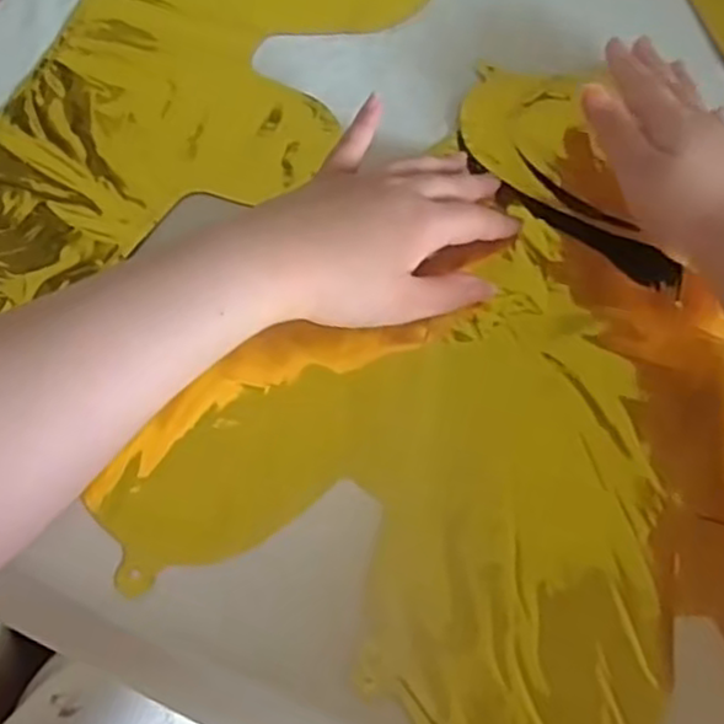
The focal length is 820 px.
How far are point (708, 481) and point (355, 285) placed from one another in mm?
192

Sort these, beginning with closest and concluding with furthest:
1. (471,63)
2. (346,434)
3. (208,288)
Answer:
(208,288) < (346,434) < (471,63)

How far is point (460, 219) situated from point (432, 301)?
1.80 inches

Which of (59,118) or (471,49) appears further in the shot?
(471,49)

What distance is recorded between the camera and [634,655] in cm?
37.8

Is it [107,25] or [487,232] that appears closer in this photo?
[487,232]

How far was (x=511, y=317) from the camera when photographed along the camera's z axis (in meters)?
0.447

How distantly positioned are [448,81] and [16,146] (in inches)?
10.68

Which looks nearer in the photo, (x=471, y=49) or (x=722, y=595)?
(x=722, y=595)

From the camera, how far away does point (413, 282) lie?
1.344 feet

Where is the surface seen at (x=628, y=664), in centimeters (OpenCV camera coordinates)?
(10.2, 11.7, 37.6)

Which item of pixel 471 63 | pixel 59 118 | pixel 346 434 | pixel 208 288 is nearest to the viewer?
pixel 208 288

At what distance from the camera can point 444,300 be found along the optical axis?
428 mm

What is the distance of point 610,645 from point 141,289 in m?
0.242

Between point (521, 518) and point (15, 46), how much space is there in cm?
39.5

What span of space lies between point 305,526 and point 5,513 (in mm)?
130

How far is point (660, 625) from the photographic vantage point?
390 mm

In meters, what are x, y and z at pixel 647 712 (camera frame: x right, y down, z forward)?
(0.107, 0.133, 0.372)

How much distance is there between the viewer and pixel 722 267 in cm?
42.0

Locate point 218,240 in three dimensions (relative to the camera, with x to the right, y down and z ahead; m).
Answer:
(-0.069, -0.058, 0.377)

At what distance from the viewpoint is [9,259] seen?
1.316ft

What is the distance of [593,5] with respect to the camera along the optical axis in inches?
22.00

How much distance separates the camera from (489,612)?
376 mm
